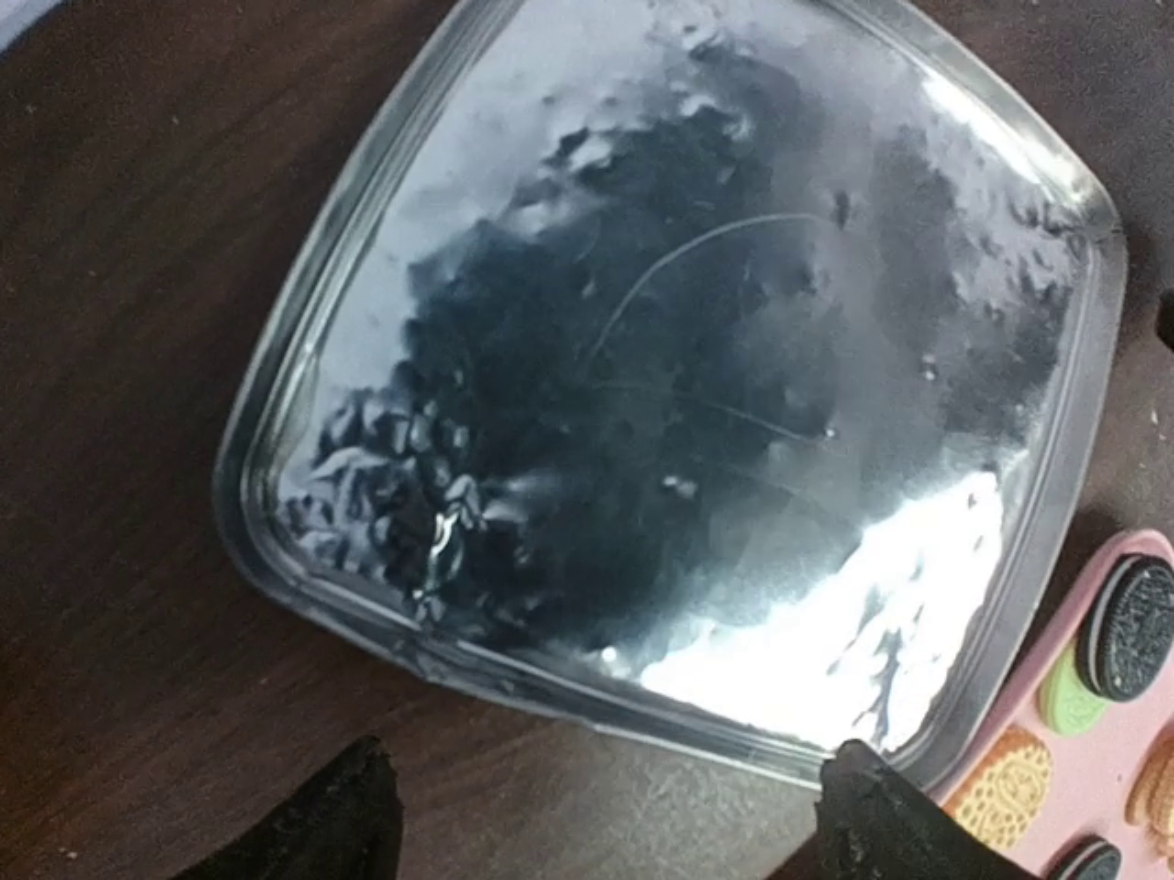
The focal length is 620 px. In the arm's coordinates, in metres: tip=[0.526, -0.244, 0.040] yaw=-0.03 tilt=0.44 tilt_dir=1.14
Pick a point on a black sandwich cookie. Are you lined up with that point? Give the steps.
Black sandwich cookie: at (1127, 633)
Going straight down, the gripper lands at: (582, 706)
Gap right in the image: about 0.154 m
Gap up in the image: about 0.003 m
Image right, in the arm's axes = (cos(yaw), sin(yaw)) = (cos(-0.03), sin(-0.03)) = (1.000, -0.030)
Image up, in the arm's axes = (-sin(yaw), cos(yaw)) = (0.030, 1.000)
Move = gap right * image right + gap up * image up = 0.154 * (1.000, -0.030) + 0.003 * (0.030, 1.000) = (0.154, -0.002) m
New position = tip + move = (0.526, -0.244) + (0.154, -0.002) = (0.680, -0.246) m
Distance to move = sqrt(0.154^2 + (-0.002)^2) = 0.154 m
Lined up (within 0.02 m)? 0.154 >= 0.02, so no
